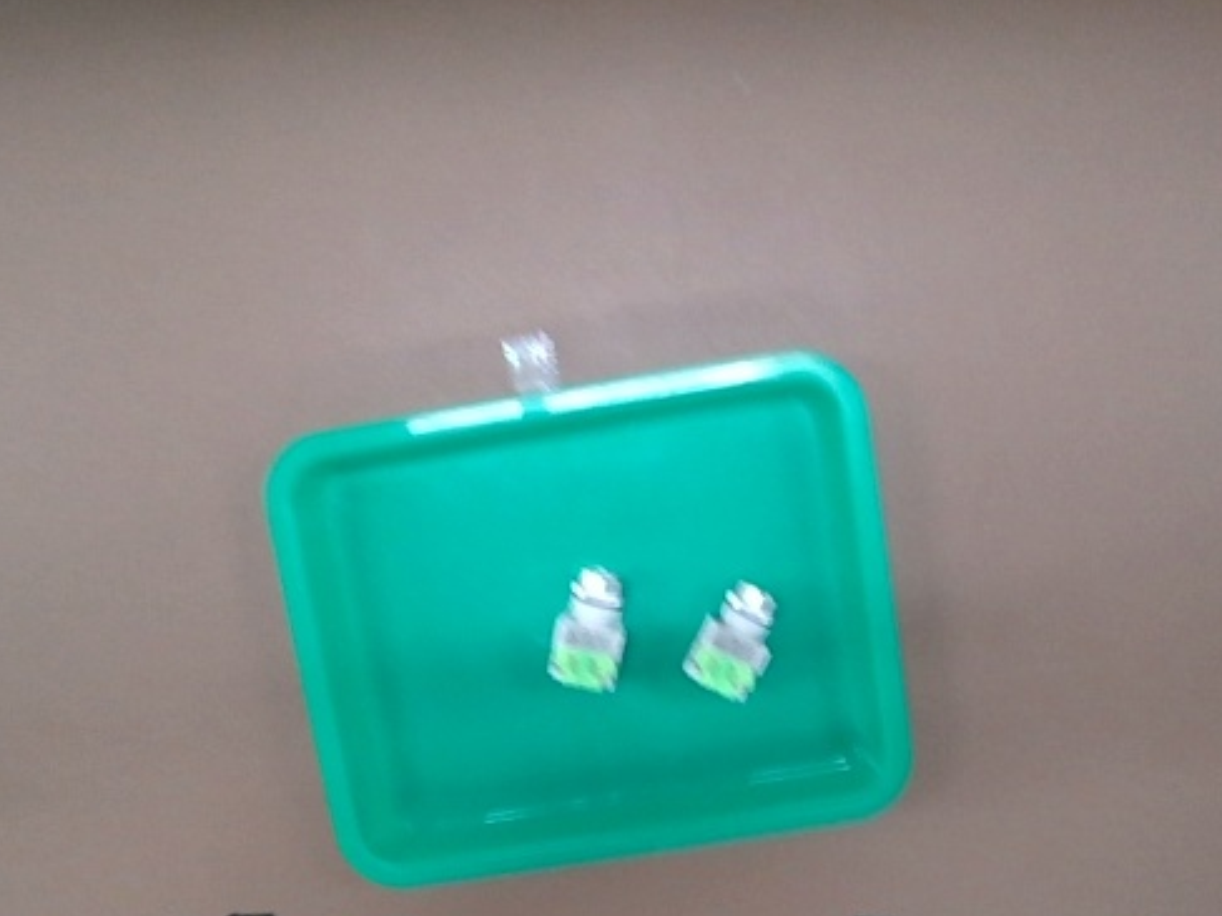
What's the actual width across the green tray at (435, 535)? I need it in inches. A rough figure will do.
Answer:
The span of the green tray at (435, 535) from edge to edge is 13 inches.
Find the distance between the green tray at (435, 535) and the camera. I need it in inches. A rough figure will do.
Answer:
The depth at the green tray at (435, 535) is 22 inches.
